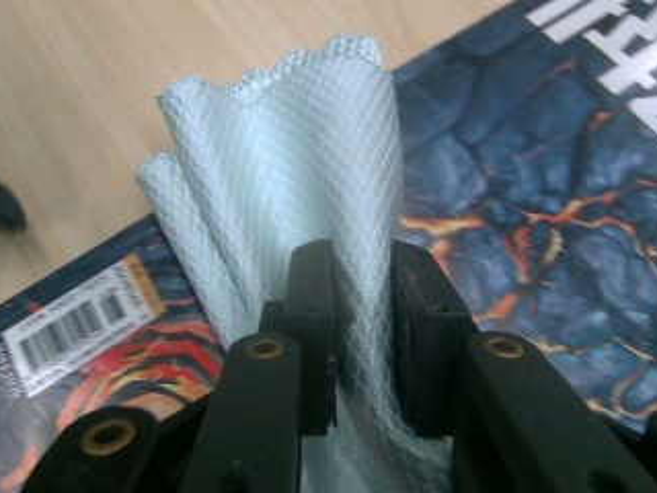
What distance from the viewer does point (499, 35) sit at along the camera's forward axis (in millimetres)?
146

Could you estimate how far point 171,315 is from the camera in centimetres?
11.4

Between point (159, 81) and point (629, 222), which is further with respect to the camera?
point (159, 81)

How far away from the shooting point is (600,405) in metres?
0.107

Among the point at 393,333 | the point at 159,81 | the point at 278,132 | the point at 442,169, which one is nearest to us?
the point at 393,333

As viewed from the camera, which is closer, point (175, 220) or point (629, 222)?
point (175, 220)

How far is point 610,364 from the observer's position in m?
0.111

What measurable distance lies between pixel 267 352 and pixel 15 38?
167mm

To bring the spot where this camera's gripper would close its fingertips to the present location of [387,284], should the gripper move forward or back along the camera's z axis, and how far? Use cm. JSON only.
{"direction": "back", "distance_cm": 2.5}

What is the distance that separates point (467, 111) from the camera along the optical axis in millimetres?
136

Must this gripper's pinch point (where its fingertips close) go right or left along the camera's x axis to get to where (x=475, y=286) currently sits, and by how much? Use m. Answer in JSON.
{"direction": "right", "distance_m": 0.033}

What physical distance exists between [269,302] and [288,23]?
11.8cm

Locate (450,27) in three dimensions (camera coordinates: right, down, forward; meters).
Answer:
(0.043, -0.077, 0.157)

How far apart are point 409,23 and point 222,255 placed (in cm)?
11.4

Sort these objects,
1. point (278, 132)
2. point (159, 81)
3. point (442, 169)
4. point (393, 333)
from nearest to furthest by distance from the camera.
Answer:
point (393, 333) → point (278, 132) → point (442, 169) → point (159, 81)

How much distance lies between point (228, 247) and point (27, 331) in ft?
0.211

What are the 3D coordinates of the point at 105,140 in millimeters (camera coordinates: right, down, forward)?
(-73, -35, 143)

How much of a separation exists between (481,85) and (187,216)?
9.9 centimetres

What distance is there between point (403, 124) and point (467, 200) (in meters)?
0.030

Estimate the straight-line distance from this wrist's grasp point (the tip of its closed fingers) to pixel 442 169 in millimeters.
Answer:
43

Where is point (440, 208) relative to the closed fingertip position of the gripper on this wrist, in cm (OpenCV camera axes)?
(2.6, -1.7, 1.2)

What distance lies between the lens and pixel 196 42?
157 millimetres

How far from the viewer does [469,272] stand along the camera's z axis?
0.390 feet

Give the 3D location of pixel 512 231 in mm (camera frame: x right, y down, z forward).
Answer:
(50, -4, 123)

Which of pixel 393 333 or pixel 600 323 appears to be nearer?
pixel 393 333

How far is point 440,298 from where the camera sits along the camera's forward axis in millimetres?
77

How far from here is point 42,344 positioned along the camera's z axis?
0.368ft
